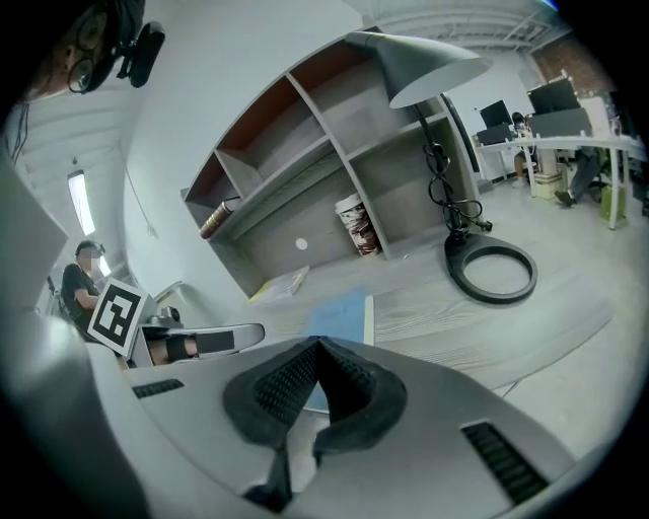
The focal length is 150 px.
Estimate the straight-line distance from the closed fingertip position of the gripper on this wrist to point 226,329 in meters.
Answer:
0.098

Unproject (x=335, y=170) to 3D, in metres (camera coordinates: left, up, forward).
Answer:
(-0.038, 0.273, 0.416)

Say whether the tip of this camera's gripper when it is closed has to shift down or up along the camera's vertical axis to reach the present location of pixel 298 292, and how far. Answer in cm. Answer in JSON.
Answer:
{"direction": "down", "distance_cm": 4.7}

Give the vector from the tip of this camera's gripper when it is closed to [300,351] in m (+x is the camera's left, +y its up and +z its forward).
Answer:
(0.007, -0.003, -0.018)

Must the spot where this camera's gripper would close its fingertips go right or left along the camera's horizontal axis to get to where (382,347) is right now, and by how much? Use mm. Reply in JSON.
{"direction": "right", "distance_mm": 93}

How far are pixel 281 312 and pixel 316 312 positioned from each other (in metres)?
0.138

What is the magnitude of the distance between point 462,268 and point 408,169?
322 mm

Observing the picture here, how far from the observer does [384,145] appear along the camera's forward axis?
299 millimetres

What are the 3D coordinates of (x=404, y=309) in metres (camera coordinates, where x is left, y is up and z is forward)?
(-0.136, -0.079, 0.231)

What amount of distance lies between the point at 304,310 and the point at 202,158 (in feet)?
2.723

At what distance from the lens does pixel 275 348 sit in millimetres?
89

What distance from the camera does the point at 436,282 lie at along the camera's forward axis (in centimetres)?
23.8

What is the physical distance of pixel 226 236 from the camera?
63.9 cm

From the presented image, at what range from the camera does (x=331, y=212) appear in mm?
502

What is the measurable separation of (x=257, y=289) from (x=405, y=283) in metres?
0.646

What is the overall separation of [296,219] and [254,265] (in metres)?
0.349

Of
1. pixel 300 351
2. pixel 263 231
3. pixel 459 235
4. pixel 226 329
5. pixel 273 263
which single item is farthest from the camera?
pixel 273 263

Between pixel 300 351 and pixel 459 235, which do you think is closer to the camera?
pixel 300 351

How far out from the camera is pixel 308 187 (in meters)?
0.461

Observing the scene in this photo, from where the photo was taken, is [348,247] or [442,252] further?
[348,247]

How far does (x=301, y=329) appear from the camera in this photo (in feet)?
1.046

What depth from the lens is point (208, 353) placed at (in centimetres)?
11.8

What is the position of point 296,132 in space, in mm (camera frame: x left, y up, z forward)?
(81, 410, 394)

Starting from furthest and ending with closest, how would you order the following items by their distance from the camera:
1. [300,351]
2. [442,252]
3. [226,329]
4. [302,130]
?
[302,130] → [442,252] → [226,329] → [300,351]

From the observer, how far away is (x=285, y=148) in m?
0.429

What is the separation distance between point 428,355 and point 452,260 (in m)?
0.184
